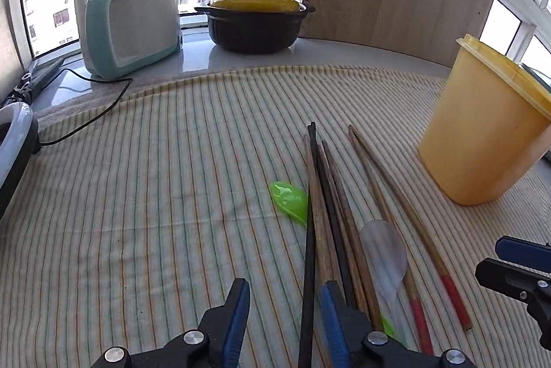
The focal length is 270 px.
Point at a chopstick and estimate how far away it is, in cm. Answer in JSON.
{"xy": [441, 268], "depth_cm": 18.1}
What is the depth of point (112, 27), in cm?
20.9
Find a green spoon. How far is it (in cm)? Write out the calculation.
Position in the image: (289, 198)
Endpoints: (272, 183), (307, 212)
Apparent size = sqrt((307 - 272)^2 + (212 - 183)^2) = 45 px
True size ≈ 3.5 cm
Depth = focal length * true size / apparent size = 270 * 3.5 / 45 = 21.0 cm
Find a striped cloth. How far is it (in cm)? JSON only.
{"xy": [128, 229], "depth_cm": 16.8}
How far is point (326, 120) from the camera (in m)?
0.265
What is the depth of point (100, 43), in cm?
21.0
